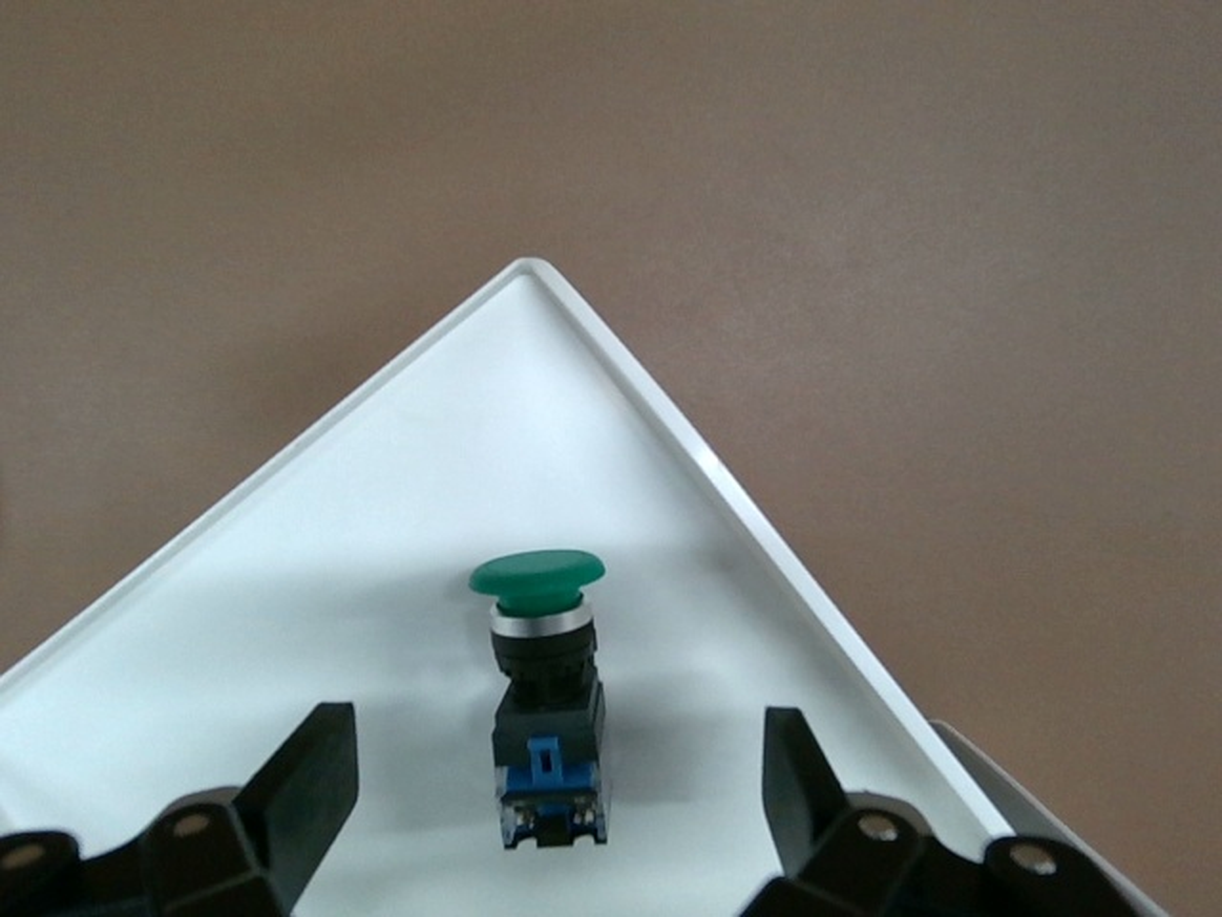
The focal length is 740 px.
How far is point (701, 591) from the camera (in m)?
0.262
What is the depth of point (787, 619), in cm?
26.7
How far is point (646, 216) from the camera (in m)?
0.306
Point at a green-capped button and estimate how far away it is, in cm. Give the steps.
Location: (537, 583)
Opposite edges: (470, 583), (587, 583)
Apparent size = 587 - 470 = 117 px
True size ≈ 3.6 cm
Distance = focal length × true size / apparent size = 740 × 3.6 / 117 = 22.8 cm
